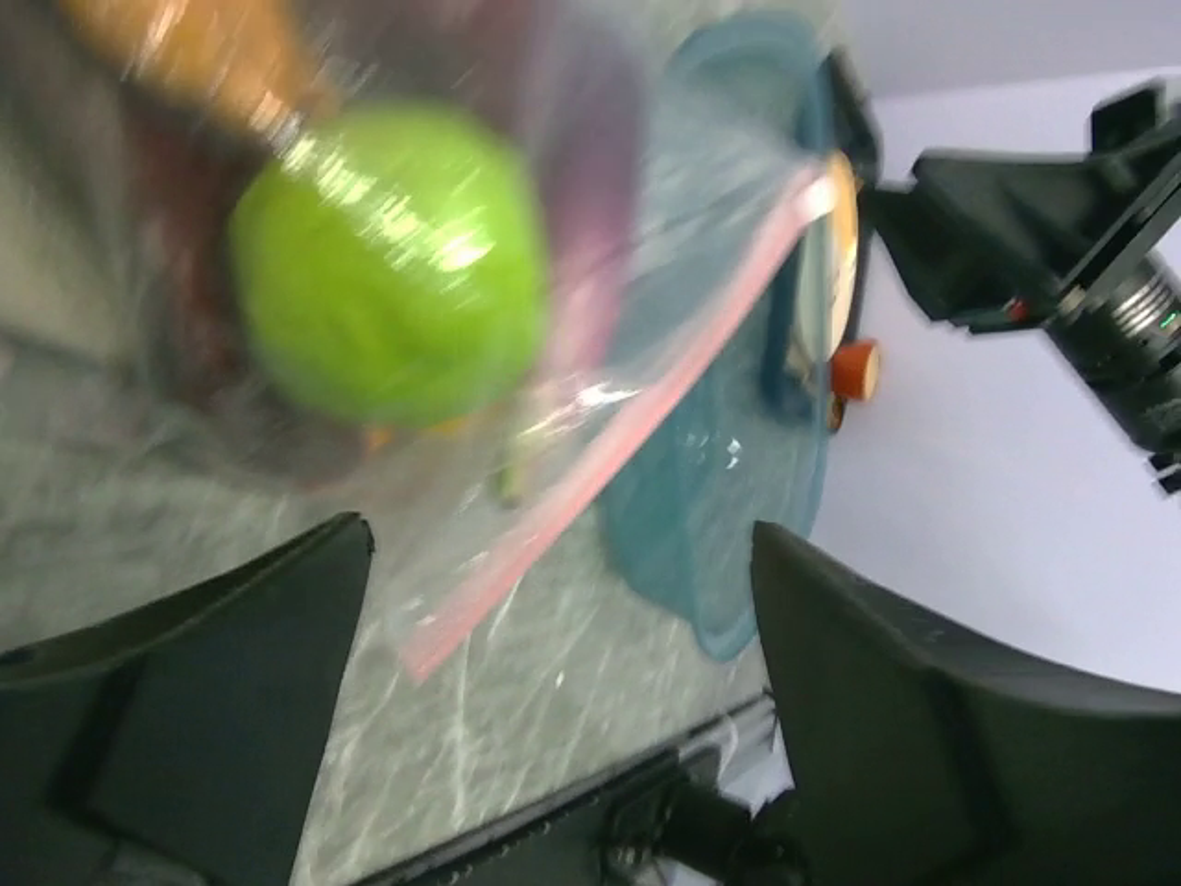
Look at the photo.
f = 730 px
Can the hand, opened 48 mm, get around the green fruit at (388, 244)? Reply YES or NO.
NO
